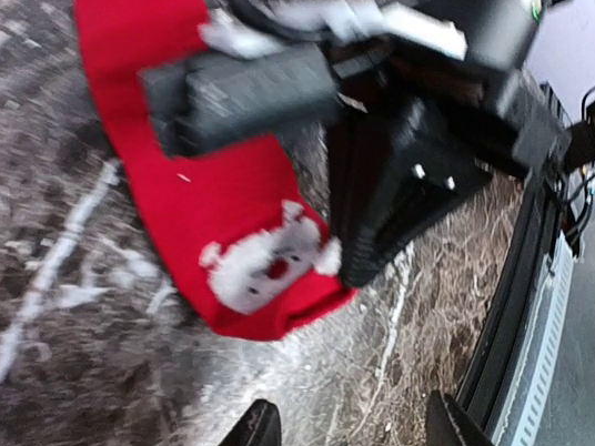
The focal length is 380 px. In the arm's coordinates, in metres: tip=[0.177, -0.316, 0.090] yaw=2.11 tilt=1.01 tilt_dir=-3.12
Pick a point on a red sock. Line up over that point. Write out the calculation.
Red sock: at (237, 235)
Spot straight below the gripper: (238, 391)
Gap right in the image ≈ -0.007 m
Gap up in the image ≈ 0.067 m
Image right, in the arm's axes = (cos(yaw), sin(yaw)) = (cos(2.11), sin(2.11)) = (-0.513, 0.858)
Image up, in the arm's axes = (-sin(yaw), cos(yaw)) = (-0.858, -0.513)
Move = gap right * image right + gap up * image up = -0.007 * (-0.513, 0.858) + 0.067 * (-0.858, -0.513) = (-0.054, -0.040) m
Goal = tip + move = (0.177, -0.316) + (-0.054, -0.040) = (0.123, -0.356) m
Length of the move = sqrt((-0.054)^2 + (-0.040)^2) = 0.067 m
Already lined up (within 0.02 m)? 0.067 >= 0.02, so no
